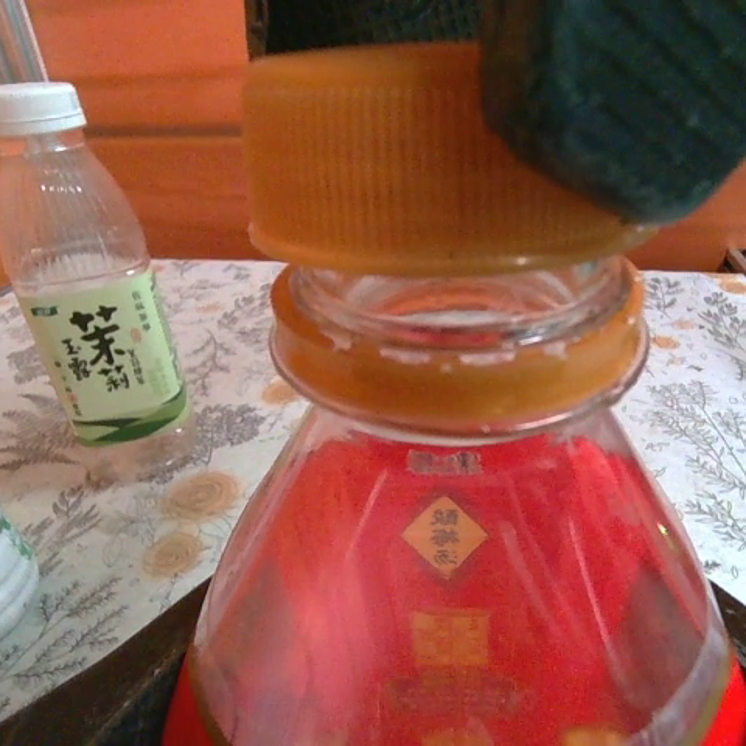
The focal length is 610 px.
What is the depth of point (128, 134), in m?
0.641
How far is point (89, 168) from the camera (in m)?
0.278
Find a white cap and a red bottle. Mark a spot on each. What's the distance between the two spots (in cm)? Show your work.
White cap: pixel (28, 106), depth ≈ 24.9 cm
Red bottle: pixel (459, 622), depth ≈ 6.4 cm
Offset across the image ≈ 22.2 cm
Depth offset = 24.9 - 6.4 = 18.5 cm
Straight-line distance = sqrt(offset across the image^2 + depth offset^2) = sqrt(22.2^2 + 18.5^2) = 28.9 cm
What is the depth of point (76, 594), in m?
0.273
